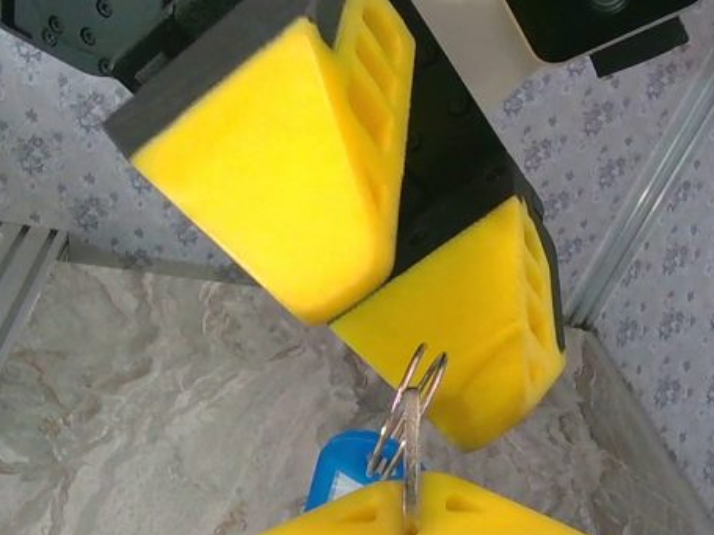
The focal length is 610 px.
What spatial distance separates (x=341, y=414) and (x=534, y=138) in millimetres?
417

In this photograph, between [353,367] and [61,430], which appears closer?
[61,430]

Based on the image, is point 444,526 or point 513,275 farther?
point 513,275

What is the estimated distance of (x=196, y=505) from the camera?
20.19 inches

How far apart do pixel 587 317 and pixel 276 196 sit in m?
0.920

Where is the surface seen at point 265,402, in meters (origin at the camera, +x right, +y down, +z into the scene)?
(-0.091, 0.136, 0.622)

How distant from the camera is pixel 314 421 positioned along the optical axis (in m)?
0.618

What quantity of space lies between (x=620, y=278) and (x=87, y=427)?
715mm

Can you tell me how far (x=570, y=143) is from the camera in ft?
2.539

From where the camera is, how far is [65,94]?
26.39 inches

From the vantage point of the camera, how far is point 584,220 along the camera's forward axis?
847mm

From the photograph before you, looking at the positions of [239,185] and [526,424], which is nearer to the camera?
[239,185]

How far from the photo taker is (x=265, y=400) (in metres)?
0.624

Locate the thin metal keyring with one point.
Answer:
[411,405]

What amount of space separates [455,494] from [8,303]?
0.675 m

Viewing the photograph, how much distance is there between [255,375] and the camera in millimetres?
649

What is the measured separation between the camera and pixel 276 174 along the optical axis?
86mm

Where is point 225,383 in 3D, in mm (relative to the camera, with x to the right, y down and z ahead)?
(-133, 118, 631)
